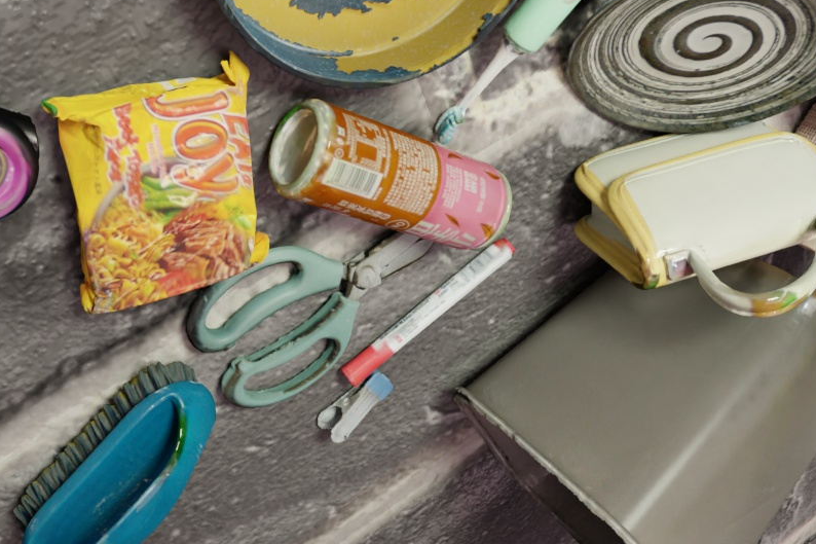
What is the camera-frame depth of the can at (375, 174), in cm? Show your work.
Edges: (271, 137), (508, 217)
Real size across the view ~ 14.8 cm
Size in pixels = sqrt((508 - 271)**2 + (217 - 137)**2) = 250 px
Focal length ~ 940 px
Depth = focal length * real size / size in pixels = 940 * 14.8 / 250 = 55.6 cm
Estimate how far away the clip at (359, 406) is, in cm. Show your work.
Edges: (326, 431), (387, 376)
Real size across the view ~ 5.6 cm
Size in pixels = sqrt((387 - 326)**2 + (431 - 376)**2) = 82 px
Depth = focal length * real size / size in pixels = 940 * 5.6 / 82 = 64.2 cm
